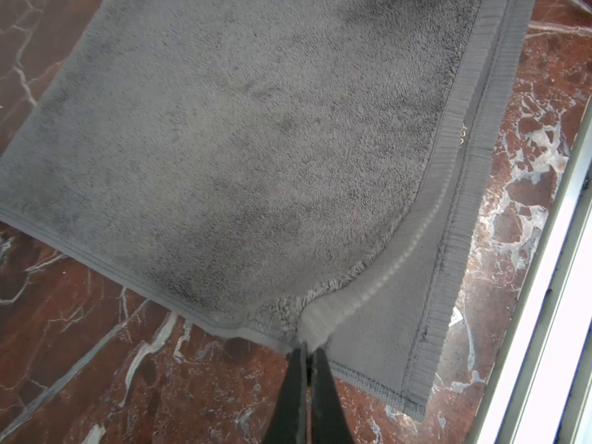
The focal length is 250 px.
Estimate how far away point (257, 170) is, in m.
0.208
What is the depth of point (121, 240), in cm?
21.8
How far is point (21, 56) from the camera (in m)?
0.301
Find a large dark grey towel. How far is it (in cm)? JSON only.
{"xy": [236, 156], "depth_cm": 21.4}
